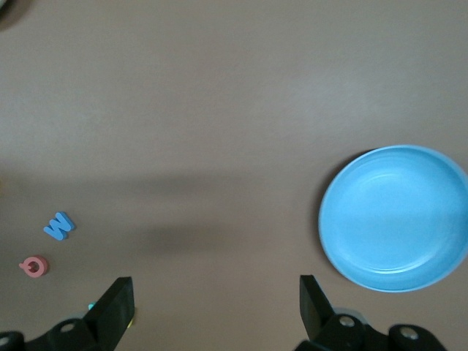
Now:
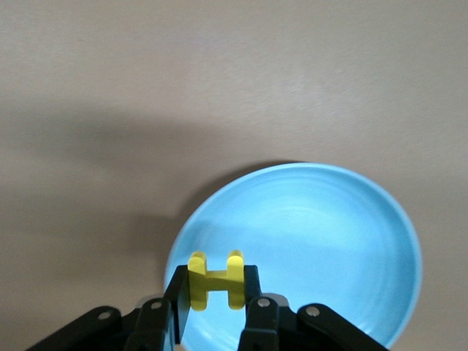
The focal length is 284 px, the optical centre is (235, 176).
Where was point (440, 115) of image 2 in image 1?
[457, 98]
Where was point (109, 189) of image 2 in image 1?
[275, 189]
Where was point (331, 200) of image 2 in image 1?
[403, 165]
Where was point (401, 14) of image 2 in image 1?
[414, 52]
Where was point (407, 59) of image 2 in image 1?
[426, 74]
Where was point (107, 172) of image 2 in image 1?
[272, 180]
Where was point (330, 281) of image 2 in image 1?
[416, 214]
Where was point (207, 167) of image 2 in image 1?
[325, 164]
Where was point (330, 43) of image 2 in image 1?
[378, 79]
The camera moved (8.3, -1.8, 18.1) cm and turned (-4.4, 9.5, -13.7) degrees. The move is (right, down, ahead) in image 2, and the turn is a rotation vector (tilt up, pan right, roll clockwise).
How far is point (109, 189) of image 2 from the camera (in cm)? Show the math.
Same point in image 1: (275, 189)
Lens distortion: small
Corrected for the turn = (275, 189) rotated by (4.4, -9.5, 13.7) degrees = (226, 171)
Disparity in x = 226 - 109 = 117 px
Pixels from centre = 226 - 235 = -9 px
Depth = (focal length · move right - pixels from centre · move ahead) / disparity = (284 · 8.3 - (-9) · 18.1) / 117 = (2357.2 - (-162.9)) / 117 = 2520.1 / 117 = 21.5 cm
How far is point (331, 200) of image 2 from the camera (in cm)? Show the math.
Same point in image 1: (403, 165)
Lens distortion: small
Corrected for the turn = (403, 165) rotated by (4.4, -9.5, 13.7) degrees = (346, 177)
Disparity in y = 177 - 200 = -23 px
Pixels from centre = 177 - 176 = 1 px
Depth = (focal length · move down - pixels from centre · move ahead) / disparity = (284 · (-1.8) - 1 · 18.1) / (-23) = (-511.2 - 18.1) / (-23) = -529.3 / (-23) = 23.0 cm
